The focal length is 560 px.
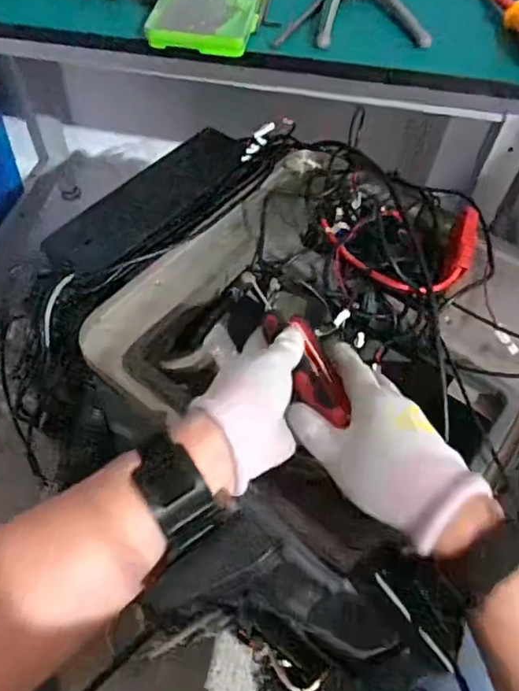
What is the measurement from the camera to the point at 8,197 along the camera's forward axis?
1.408 meters

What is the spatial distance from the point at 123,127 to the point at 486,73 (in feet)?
3.699

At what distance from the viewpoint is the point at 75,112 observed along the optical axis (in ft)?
4.466

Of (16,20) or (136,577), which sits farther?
(16,20)

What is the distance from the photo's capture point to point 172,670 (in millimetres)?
890

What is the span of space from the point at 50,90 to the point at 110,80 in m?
0.146

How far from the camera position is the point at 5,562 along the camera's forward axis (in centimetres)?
29.3

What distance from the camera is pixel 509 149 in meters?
0.629

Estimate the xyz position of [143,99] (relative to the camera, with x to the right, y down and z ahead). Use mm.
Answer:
(-296, -630, 1403)

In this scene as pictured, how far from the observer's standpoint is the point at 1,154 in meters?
1.333

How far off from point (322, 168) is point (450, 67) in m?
0.159

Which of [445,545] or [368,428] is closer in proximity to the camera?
[445,545]

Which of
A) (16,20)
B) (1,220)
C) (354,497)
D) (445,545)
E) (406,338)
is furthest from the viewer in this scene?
(1,220)

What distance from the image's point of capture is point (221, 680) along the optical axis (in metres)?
0.892

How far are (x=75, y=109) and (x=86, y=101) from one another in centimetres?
3.4

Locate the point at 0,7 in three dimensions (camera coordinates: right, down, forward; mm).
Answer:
(-283, -370, 590)

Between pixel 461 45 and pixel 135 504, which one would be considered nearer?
pixel 135 504

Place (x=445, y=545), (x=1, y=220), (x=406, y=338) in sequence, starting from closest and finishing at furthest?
1. (x=445, y=545)
2. (x=406, y=338)
3. (x=1, y=220)

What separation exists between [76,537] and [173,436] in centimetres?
7.6

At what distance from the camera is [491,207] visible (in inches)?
27.20

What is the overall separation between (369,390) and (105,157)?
1.308 metres

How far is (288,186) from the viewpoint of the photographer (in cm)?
61.4

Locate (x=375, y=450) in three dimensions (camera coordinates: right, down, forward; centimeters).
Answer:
(7.2, 6.5, 35.5)
